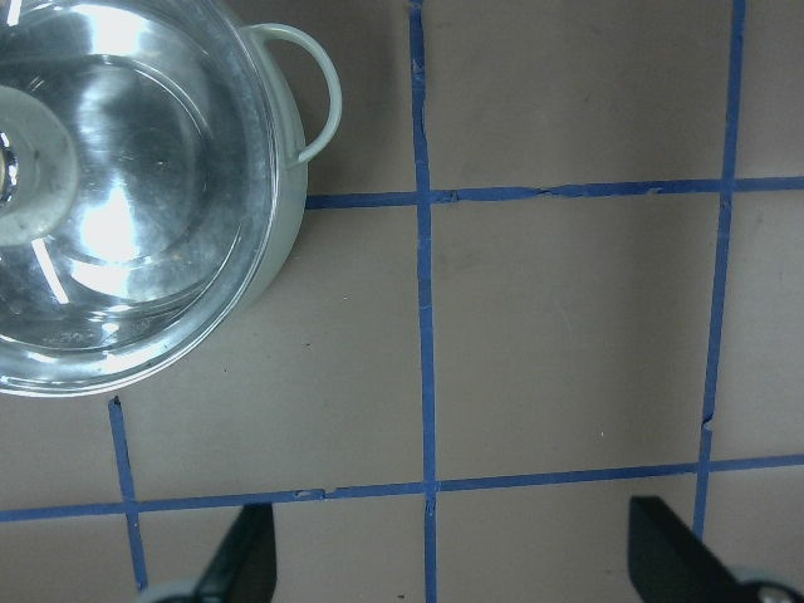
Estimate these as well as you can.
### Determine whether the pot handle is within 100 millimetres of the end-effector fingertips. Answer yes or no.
No.

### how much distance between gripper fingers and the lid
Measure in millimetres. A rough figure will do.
316 millimetres.

